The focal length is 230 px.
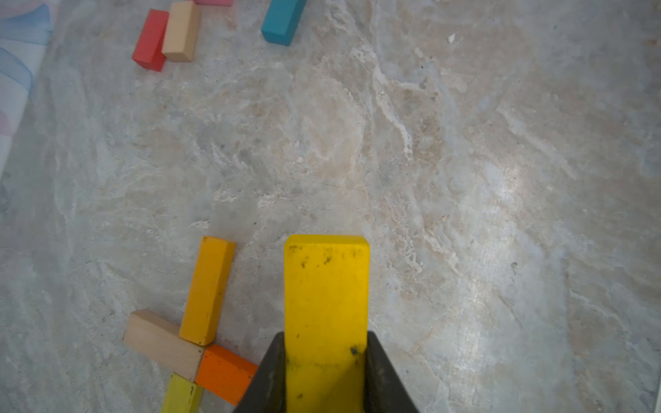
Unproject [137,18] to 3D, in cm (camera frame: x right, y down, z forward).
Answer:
(-23.4, -22.3, 28.7)

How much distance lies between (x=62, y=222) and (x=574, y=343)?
0.510 m

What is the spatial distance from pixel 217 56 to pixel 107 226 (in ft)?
0.712

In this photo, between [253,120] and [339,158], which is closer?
[339,158]

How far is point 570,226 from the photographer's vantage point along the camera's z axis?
17.3 cm

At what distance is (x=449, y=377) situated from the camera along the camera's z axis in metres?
0.178

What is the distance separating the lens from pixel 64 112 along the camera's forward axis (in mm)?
295

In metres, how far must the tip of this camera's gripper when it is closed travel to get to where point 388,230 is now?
0.121

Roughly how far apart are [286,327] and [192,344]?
0.604 ft

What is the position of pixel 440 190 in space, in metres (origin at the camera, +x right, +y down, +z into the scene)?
(0.096, -0.015, 0.194)

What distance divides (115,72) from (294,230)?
0.299m

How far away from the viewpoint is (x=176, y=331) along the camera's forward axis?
8.63 inches

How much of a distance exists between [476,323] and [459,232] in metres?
0.066

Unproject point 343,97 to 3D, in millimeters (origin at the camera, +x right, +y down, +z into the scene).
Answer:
(16, -100, 220)

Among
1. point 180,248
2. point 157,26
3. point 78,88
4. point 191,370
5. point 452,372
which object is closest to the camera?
point 452,372

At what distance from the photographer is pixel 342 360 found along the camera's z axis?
0.081 meters

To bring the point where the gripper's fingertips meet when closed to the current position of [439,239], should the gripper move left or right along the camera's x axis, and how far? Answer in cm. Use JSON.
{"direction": "right", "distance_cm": 9.3}

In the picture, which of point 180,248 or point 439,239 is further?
point 180,248

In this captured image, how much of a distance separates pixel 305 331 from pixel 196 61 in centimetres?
30.2

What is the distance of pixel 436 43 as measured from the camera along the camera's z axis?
208 mm

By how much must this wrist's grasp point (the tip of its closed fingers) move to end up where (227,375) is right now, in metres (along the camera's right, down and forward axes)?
(-0.086, 0.083, 0.104)

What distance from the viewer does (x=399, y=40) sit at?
21.5cm

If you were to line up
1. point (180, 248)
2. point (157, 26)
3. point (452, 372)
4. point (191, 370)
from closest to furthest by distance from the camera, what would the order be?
1. point (452, 372)
2. point (191, 370)
3. point (180, 248)
4. point (157, 26)

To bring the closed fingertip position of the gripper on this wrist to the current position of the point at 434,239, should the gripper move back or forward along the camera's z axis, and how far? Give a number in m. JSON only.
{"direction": "forward", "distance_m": 0.096}

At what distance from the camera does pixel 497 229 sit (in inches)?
7.18

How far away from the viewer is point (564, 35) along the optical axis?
0.187 meters
